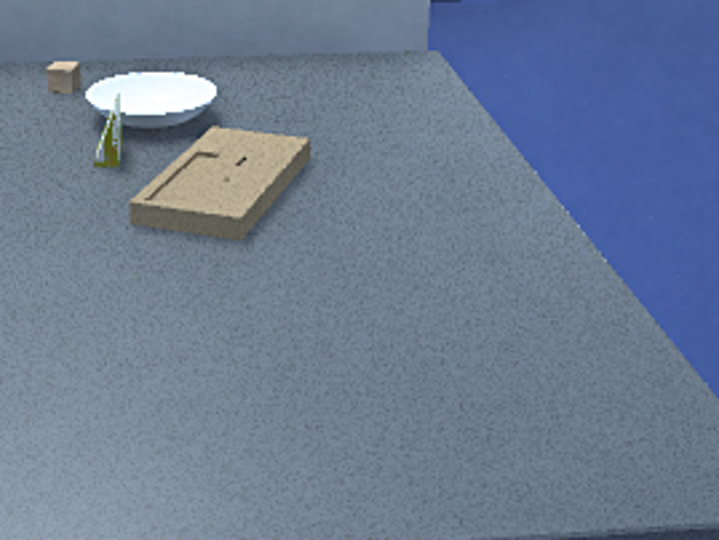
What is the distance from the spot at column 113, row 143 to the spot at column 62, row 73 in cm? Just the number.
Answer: 23
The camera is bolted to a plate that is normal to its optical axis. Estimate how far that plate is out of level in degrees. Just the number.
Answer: 62
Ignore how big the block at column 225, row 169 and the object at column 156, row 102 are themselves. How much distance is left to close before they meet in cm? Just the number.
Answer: 4
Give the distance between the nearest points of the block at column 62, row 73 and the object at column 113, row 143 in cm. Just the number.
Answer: 16
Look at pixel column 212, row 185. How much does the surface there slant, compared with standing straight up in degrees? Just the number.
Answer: 88
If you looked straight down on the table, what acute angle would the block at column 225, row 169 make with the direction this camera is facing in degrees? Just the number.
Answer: 14
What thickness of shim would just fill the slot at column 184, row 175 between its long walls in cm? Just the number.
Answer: 2
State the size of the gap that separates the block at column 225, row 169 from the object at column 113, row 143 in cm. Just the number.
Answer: 7
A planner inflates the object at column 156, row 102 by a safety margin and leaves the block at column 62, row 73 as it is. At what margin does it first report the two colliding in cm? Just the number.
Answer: 6
